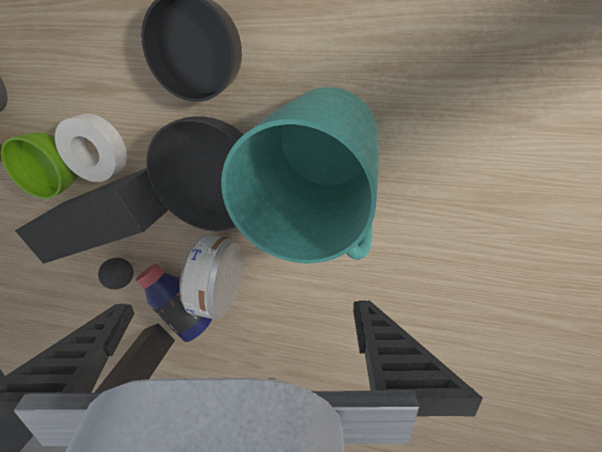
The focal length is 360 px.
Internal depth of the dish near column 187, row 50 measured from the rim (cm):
1.7
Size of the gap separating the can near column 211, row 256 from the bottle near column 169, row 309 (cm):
4.0
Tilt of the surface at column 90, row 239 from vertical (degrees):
90
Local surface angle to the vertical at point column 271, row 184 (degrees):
3
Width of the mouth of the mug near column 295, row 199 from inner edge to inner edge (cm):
9.1
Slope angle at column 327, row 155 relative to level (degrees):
0
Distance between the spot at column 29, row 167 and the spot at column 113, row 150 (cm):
13.6
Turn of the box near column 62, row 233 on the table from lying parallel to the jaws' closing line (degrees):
22
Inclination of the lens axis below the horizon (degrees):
56
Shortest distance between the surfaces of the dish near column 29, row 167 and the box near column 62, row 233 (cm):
1.2
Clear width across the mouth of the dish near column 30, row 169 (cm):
6.5
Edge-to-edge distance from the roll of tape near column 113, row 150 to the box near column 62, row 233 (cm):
0.6
